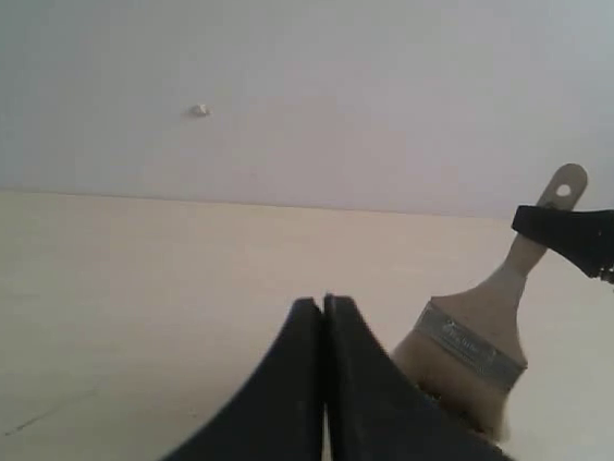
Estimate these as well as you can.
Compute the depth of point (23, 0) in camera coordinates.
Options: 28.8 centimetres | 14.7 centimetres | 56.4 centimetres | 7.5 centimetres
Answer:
56.4 centimetres
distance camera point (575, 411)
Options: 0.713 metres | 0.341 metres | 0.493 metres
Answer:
0.493 metres
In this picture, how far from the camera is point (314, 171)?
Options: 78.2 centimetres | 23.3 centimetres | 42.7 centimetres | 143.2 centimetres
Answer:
78.2 centimetres
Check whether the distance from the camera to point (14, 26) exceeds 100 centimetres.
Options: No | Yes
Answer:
No
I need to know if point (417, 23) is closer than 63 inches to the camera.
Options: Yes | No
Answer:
Yes
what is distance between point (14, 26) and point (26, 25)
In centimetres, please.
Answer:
1.2 centimetres.
